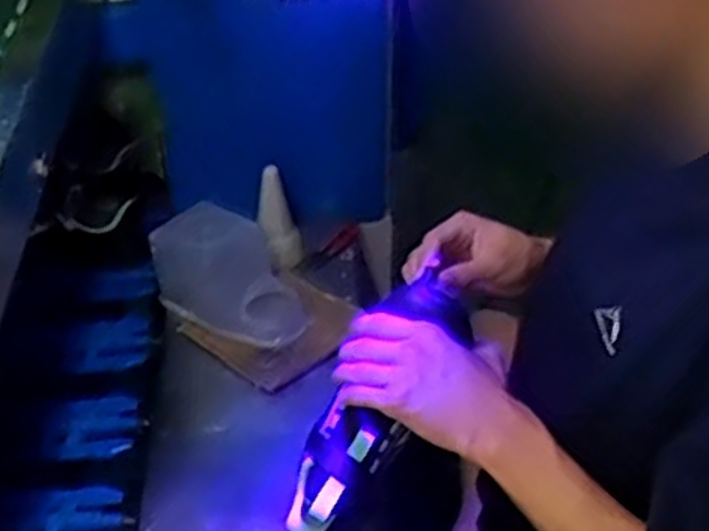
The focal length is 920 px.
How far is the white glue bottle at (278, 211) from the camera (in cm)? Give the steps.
Edge pixels: (262, 170), (296, 267)
Actual size ≈ 13.1 cm
Size in pixels = √((296 - 262)² + (267 - 170)²) = 103 px
Depth = focal length × actual size / size in pixels = 920 × 13.1 / 103 = 117.0 cm
